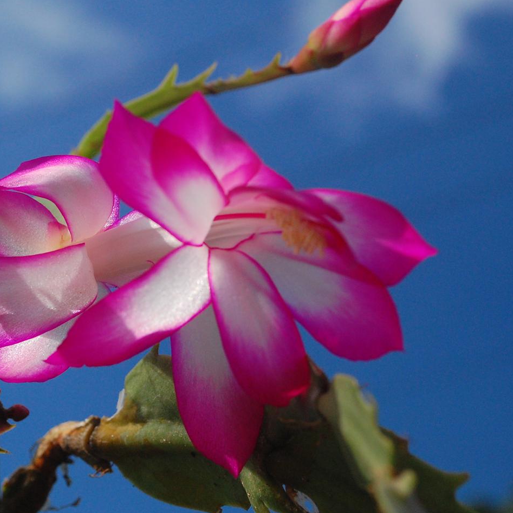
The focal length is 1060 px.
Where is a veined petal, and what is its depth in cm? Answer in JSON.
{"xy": [212, 396], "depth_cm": 14.1}
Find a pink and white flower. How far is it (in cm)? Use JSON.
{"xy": [240, 276], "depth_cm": 13.5}
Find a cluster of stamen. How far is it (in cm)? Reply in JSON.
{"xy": [297, 230], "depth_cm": 13.2}
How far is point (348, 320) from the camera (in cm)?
13.3
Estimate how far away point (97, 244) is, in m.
0.153
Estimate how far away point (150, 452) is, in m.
0.183
